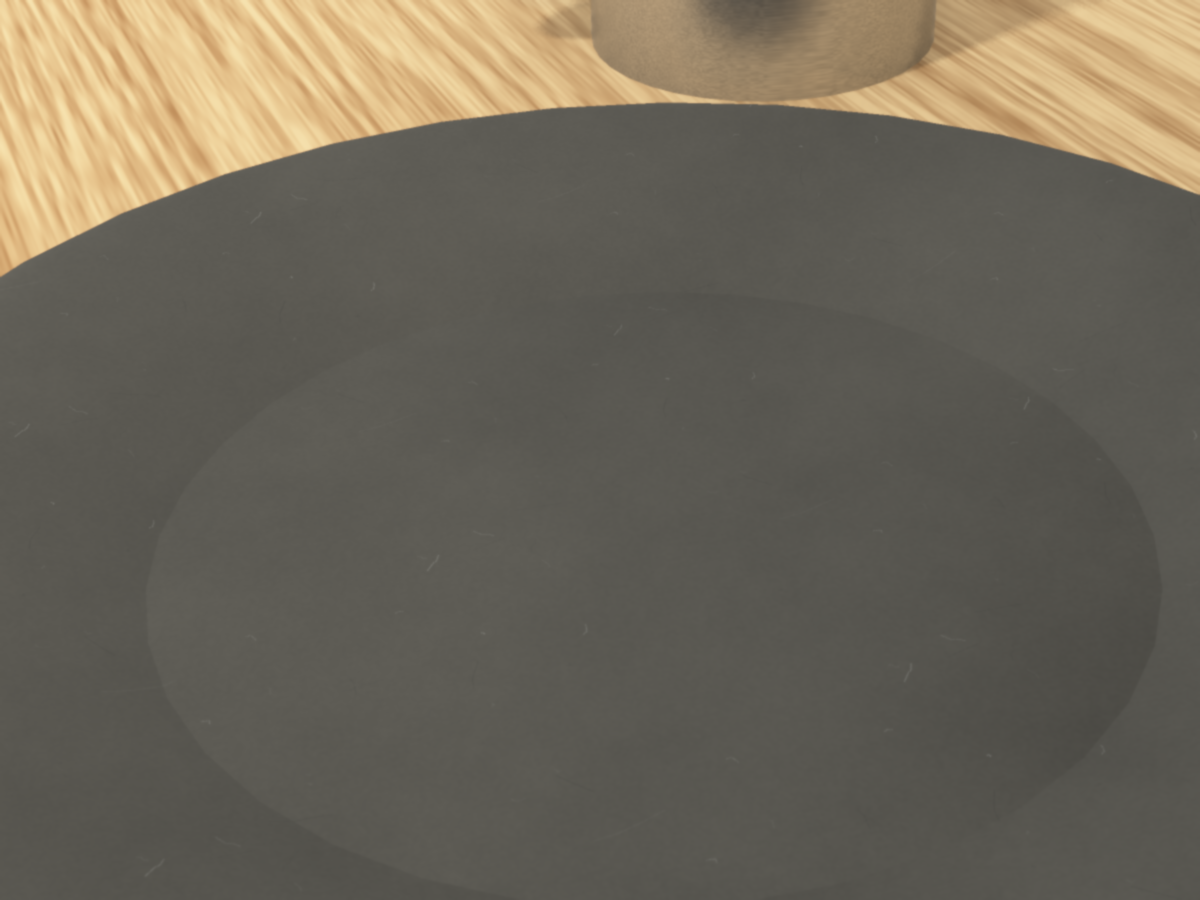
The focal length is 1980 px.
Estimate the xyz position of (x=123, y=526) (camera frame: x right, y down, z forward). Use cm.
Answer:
(-7.0, 1.1, 29.1)

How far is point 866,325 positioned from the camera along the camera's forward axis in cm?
33.4

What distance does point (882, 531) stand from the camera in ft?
0.937

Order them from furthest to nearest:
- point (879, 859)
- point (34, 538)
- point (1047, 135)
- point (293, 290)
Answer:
point (1047, 135) → point (293, 290) → point (34, 538) → point (879, 859)

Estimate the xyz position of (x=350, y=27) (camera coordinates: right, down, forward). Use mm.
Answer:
(-59, -100, 466)

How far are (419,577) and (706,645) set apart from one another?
0.043 m

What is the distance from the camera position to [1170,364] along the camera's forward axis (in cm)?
31.0

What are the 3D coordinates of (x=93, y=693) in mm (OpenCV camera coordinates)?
(-66, 32, 258)

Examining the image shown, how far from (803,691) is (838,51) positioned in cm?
20.0

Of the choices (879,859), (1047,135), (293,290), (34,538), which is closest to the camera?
(879,859)

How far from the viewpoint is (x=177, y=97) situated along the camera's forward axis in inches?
17.15

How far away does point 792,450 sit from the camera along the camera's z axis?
30.4cm

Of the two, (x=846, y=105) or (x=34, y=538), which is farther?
(x=846, y=105)

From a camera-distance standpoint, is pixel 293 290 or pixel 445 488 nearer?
pixel 445 488

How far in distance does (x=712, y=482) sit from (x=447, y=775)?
72 millimetres

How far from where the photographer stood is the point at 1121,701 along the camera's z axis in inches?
9.97

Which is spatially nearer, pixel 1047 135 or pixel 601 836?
pixel 601 836

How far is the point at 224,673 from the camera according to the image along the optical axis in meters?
0.264

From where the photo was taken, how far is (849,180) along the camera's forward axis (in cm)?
36.1

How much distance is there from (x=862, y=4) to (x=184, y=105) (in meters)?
0.148

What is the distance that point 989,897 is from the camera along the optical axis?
0.221 m

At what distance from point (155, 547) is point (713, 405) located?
0.090m

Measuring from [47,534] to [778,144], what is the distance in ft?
0.520
